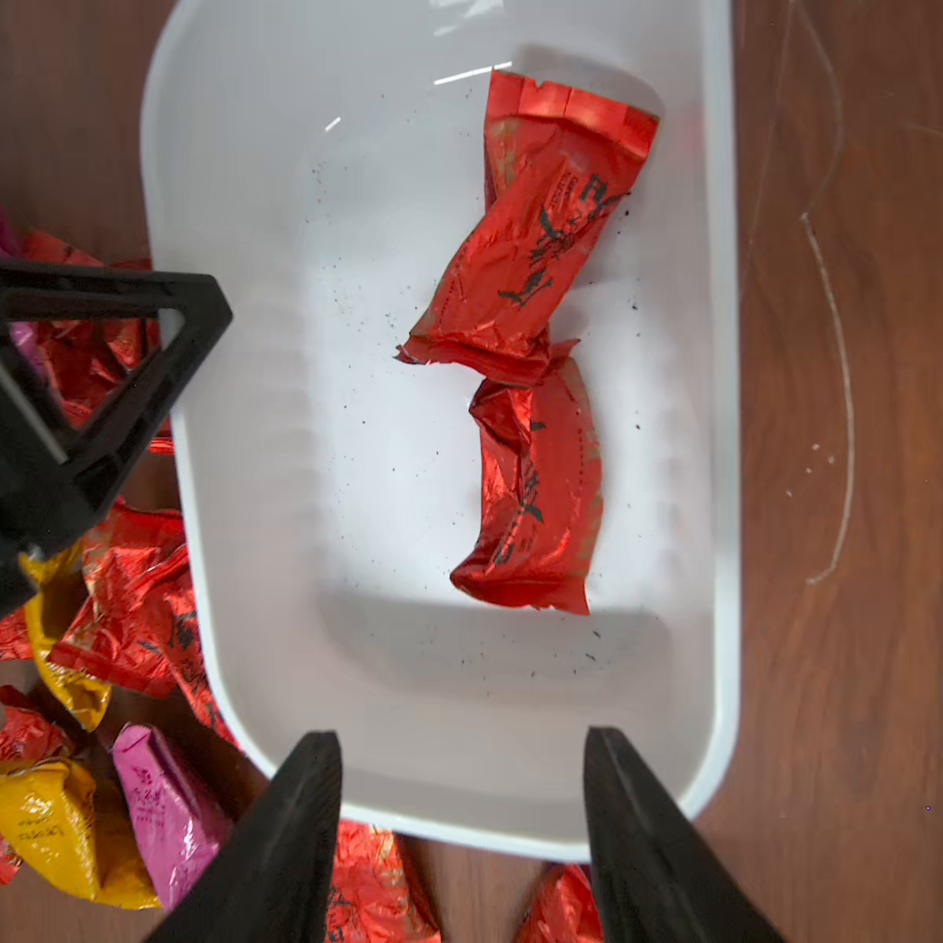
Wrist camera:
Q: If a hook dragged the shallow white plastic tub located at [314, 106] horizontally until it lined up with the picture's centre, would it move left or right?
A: right
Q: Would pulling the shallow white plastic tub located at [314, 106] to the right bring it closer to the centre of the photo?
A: yes
